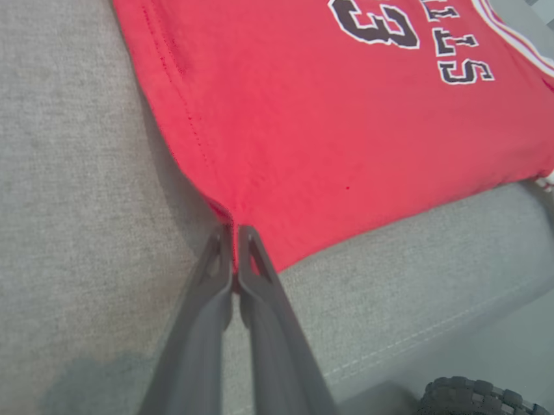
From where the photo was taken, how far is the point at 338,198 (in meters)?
0.16

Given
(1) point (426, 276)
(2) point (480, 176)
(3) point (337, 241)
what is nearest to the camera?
(3) point (337, 241)

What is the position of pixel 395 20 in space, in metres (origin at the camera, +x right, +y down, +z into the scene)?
(0.084, -0.134, 0.236)

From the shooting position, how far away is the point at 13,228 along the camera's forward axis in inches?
3.83

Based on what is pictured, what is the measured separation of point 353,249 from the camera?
6.70 inches

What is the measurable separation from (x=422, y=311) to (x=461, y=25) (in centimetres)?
25.0

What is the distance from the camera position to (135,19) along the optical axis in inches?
5.43

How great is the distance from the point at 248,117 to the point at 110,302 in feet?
0.32

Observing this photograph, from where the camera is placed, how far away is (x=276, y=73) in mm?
164

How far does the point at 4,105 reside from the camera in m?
0.11

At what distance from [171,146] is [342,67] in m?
0.12

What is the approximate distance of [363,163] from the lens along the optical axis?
17.1 cm

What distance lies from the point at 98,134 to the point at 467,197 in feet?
0.77

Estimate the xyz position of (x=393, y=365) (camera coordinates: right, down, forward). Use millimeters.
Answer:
(56, 76, 158)

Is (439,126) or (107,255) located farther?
(439,126)

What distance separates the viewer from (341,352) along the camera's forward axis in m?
0.15

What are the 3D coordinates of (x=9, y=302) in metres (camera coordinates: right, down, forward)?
(-0.086, 0.031, 0.092)

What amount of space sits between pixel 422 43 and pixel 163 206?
0.23m

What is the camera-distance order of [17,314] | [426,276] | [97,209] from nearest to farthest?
[17,314] < [97,209] < [426,276]

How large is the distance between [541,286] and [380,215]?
0.558 ft

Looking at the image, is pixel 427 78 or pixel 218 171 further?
pixel 427 78

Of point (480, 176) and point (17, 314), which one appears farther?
point (480, 176)

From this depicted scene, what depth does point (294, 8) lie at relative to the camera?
18.7cm
